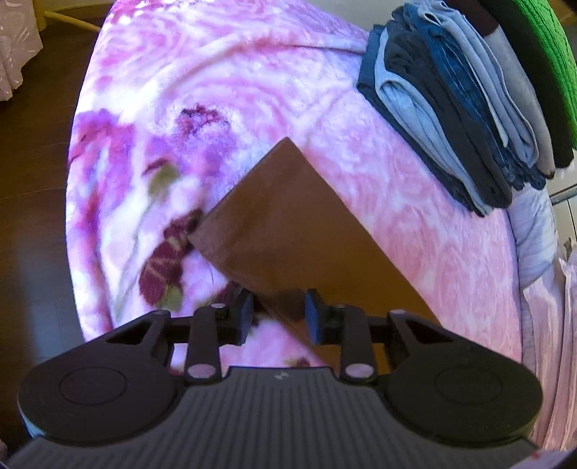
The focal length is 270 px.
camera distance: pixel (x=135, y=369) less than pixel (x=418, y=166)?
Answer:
yes
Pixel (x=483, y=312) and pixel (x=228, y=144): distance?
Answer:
around 48.7 cm
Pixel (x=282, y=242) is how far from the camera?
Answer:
around 16.1 cm
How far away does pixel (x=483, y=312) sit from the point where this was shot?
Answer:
around 36.1 cm
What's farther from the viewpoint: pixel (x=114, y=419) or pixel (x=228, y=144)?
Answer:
pixel (x=228, y=144)
